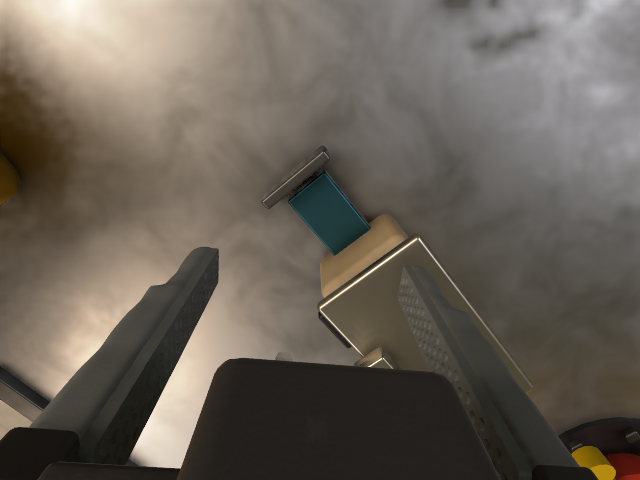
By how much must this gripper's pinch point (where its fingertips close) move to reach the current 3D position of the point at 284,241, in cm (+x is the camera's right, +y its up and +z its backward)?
(-2.4, 1.4, -13.3)

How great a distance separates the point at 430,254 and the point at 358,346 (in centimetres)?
7.3

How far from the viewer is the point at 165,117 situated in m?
0.266

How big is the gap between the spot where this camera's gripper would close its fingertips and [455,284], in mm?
99

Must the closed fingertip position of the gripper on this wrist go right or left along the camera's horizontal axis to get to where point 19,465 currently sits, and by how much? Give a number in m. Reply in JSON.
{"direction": "left", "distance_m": 0.045}

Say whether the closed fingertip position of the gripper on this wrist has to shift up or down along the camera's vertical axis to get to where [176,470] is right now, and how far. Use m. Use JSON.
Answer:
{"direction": "down", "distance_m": 0.019}

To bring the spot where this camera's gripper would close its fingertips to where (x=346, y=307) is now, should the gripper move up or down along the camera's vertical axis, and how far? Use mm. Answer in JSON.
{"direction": "down", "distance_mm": 25}

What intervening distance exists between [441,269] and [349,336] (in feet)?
0.225

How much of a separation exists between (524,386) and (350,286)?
13.9cm

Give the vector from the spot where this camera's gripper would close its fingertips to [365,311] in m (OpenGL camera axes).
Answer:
(0.031, -0.028, -0.057)

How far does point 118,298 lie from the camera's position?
316 mm

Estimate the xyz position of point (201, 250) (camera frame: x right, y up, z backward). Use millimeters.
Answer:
(-49, -4, -156)

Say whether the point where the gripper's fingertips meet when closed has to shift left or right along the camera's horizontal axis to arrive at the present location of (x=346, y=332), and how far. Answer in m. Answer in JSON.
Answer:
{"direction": "right", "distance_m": 0.020}

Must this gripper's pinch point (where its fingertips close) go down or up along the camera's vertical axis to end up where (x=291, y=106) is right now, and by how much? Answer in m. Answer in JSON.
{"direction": "up", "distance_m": 0.109}

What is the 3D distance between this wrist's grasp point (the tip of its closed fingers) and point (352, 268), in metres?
0.085

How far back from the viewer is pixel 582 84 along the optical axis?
0.264 metres

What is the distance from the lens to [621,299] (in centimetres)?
32.6

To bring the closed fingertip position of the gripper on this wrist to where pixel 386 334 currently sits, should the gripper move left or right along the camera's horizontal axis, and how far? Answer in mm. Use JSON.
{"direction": "right", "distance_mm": 45}

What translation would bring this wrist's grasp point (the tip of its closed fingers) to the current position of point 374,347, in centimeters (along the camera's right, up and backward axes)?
(3.8, -5.2, -6.6)

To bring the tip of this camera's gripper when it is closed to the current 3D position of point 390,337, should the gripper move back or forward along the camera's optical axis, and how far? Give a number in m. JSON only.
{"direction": "forward", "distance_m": 0.064}
